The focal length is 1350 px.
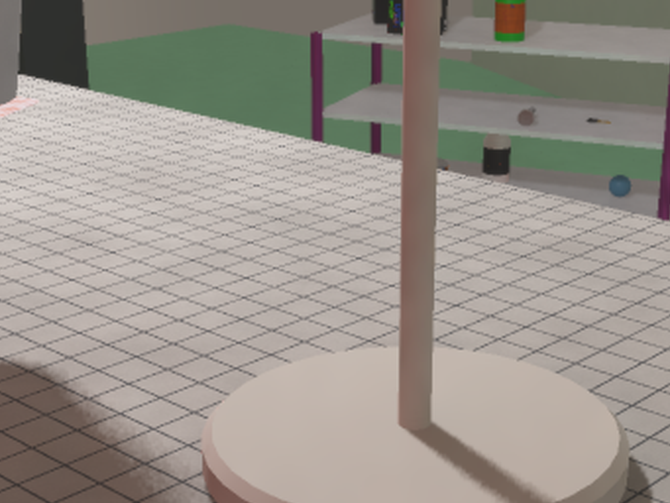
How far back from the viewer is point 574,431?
1.242 ft

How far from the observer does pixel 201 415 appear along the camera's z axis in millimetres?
423

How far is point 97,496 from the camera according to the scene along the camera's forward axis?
37.3cm

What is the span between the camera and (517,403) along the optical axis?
0.396 metres

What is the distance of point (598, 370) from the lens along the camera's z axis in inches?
17.92

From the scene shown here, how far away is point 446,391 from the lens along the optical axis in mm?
405

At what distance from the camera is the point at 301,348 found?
1.558 feet
